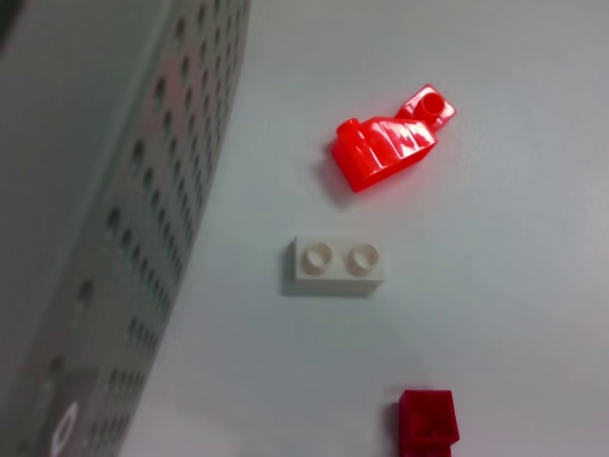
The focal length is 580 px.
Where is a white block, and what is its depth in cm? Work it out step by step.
Location: (347, 264)
Endpoints: (293, 263), (384, 263)
Apparent span = 384 - 293 = 91 px
Real span: about 3.1 cm
Distance from the camera = focal length * real span / apparent span = 580 * 3.1 / 91 = 19.8 cm
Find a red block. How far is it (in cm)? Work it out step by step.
Location: (428, 419)
Endpoints: (399, 423), (456, 423)
Apparent span = 456 - 399 = 57 px
Real span: about 1.9 cm
Distance from the camera = focal length * real span / apparent span = 580 * 1.9 / 57 = 19.3 cm
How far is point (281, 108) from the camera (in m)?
0.220
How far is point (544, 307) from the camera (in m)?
0.213
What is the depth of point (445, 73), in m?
0.233
